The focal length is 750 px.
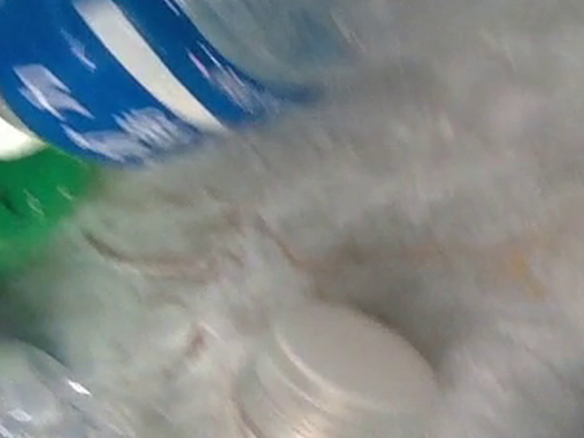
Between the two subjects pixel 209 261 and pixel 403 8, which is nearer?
pixel 403 8

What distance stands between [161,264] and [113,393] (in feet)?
0.160

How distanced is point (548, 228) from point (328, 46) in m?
0.058

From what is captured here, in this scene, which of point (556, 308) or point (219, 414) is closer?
point (556, 308)

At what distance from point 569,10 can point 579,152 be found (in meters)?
0.028

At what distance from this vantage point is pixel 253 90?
14.1 centimetres

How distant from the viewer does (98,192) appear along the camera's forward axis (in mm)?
230

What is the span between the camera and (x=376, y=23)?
166 mm

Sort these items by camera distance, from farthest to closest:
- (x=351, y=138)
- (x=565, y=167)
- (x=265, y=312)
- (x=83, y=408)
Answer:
(x=83, y=408) → (x=265, y=312) → (x=351, y=138) → (x=565, y=167)

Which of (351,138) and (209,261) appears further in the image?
(209,261)

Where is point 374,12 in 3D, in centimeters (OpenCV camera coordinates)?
(1.8, -4.6, 16.6)

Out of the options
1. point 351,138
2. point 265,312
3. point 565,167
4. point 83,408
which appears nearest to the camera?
point 565,167

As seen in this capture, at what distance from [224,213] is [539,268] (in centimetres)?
8.6

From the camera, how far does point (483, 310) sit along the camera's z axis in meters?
0.160

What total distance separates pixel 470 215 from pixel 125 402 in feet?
0.427

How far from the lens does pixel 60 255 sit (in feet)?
0.800

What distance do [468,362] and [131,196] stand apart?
109 mm

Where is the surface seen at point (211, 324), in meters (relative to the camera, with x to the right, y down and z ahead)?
(-0.021, 0.029, 0.210)

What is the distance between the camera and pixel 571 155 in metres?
0.144

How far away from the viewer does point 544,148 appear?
0.147 m

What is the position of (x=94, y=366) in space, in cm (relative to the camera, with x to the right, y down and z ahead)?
(-6.0, 4.6, 24.2)

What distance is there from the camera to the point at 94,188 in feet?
0.750

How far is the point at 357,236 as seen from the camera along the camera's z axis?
0.178m
